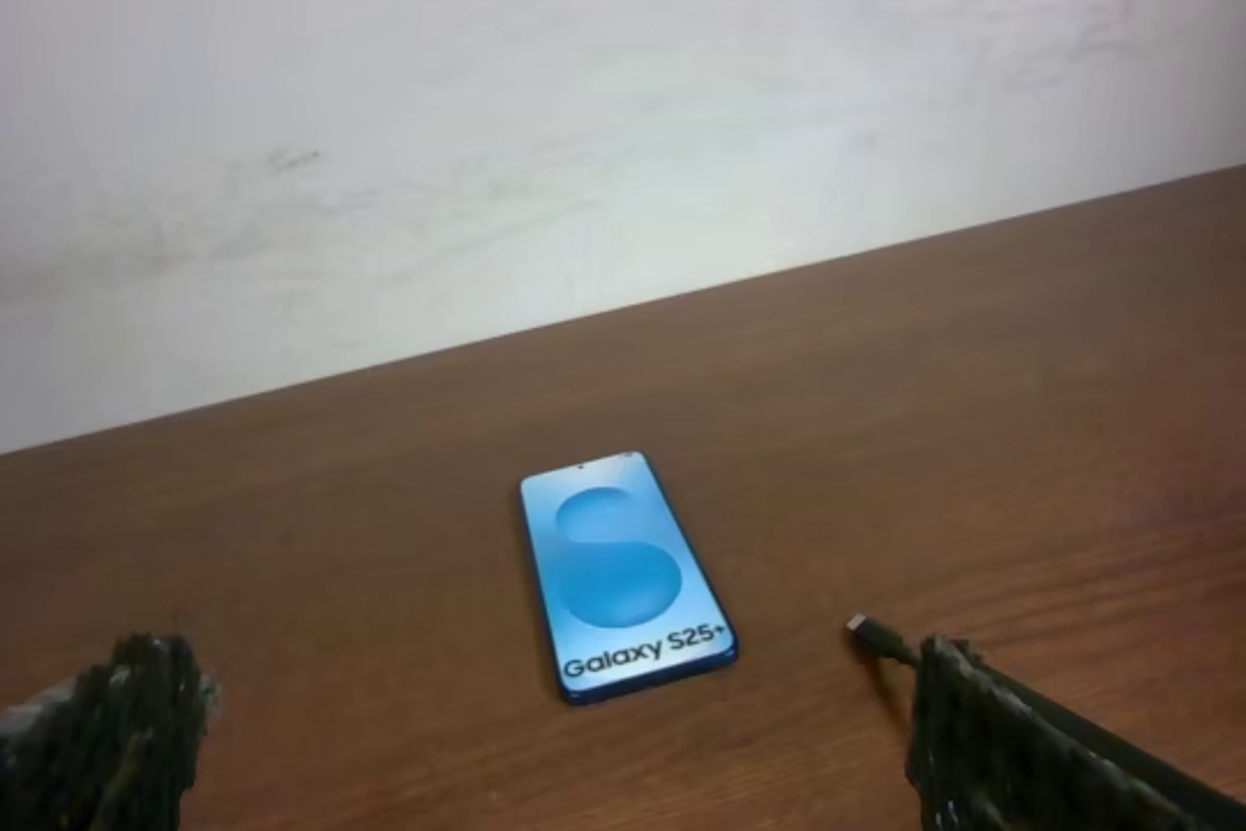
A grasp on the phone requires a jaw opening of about 7 cm.
